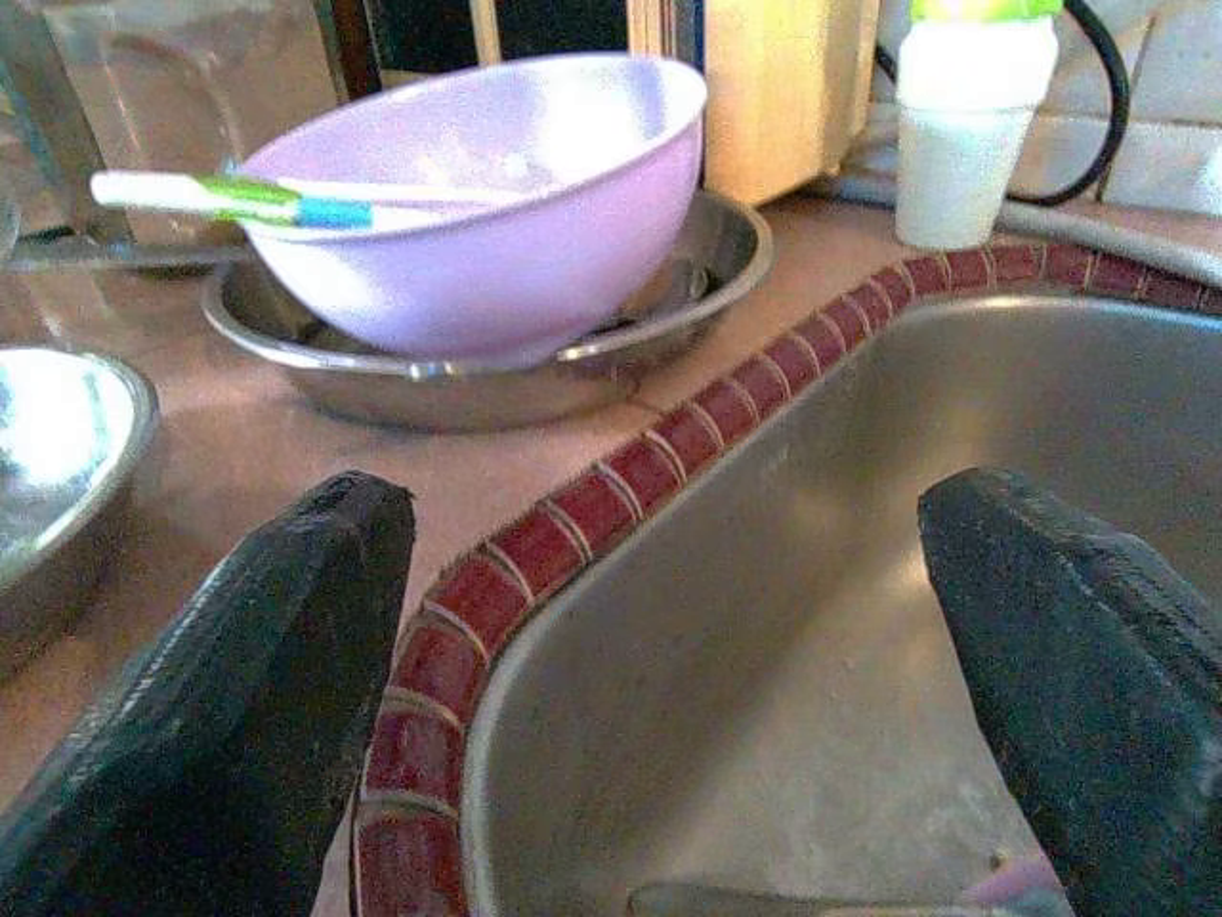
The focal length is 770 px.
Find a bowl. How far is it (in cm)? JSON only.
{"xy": [592, 134], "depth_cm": 27.4}
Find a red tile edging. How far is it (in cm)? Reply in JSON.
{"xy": [405, 839], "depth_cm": 12.2}
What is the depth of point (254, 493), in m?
0.20
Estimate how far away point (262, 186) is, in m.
0.20
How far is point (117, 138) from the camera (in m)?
0.30
